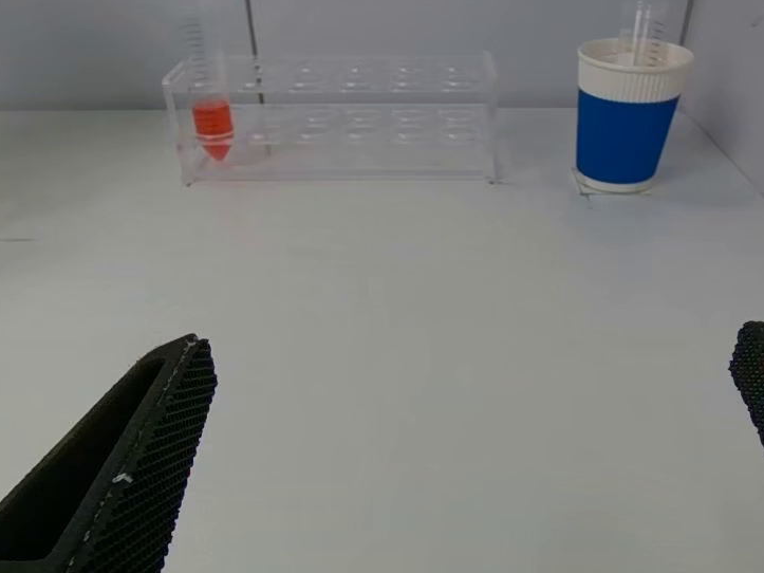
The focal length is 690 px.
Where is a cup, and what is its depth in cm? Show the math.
Location: (629, 93)
Opposite edges: (627, 192), (635, 65)
Size in pixels = sqrt((635 - 627)**2 + (192 - 65)**2) = 127 px
Actual size ~ 8.7 cm
Depth = focal length * actual size / size in pixels = 690 * 8.7 / 127 = 47.3 cm
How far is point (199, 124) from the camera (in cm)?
50.1
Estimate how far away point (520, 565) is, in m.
0.26
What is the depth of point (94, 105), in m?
0.67
